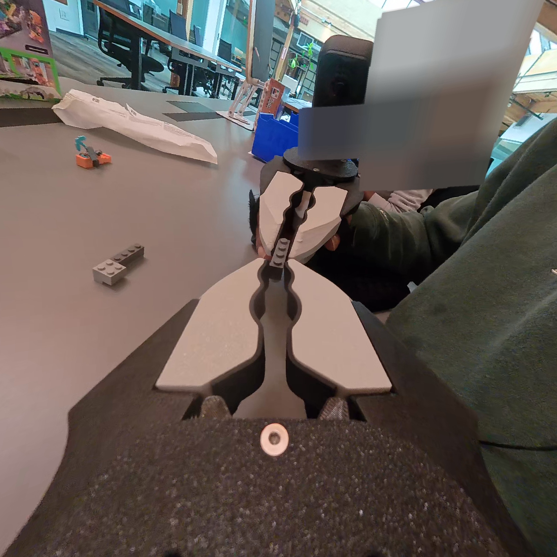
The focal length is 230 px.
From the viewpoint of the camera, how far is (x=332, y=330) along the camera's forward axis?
0.081 meters

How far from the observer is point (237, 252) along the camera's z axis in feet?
0.982

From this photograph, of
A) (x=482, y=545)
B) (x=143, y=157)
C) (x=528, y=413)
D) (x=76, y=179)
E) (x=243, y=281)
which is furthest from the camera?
(x=143, y=157)

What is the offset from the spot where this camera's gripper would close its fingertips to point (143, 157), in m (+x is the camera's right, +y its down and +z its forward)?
(-0.224, -0.193, 0.245)

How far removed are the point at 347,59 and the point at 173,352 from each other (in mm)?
220

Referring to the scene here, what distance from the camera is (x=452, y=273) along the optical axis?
25.1 centimetres

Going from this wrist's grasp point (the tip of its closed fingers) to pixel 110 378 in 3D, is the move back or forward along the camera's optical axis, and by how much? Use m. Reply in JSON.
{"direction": "back", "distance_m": 0.080}

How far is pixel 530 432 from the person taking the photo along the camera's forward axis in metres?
0.131

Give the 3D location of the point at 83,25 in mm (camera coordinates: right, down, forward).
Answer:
(-3506, -4551, 4212)

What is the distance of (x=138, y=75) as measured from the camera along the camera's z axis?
8.190 feet

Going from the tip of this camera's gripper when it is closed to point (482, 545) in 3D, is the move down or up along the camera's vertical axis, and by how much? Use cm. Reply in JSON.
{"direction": "down", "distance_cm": 5.2}

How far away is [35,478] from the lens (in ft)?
0.357

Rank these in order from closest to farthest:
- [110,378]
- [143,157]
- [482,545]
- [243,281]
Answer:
1. [482,545]
2. [110,378]
3. [243,281]
4. [143,157]

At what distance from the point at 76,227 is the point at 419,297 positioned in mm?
372

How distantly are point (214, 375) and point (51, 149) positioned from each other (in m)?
0.411

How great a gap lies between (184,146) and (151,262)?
0.997 ft

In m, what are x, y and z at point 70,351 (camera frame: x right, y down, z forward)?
(-0.134, 0.047, 0.150)

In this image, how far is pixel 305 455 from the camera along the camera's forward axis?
4.7cm

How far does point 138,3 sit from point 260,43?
6216 millimetres

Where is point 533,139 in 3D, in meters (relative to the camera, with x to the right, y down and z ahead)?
(0.278, -0.151, 0.254)

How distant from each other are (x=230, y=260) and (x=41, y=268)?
0.529ft

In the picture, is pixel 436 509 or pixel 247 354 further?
pixel 247 354

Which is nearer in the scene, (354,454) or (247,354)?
(354,454)

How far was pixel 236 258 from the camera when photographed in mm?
289

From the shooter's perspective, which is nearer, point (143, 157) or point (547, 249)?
point (547, 249)

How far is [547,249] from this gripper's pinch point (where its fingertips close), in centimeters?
21.9

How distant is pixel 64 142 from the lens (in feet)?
1.076
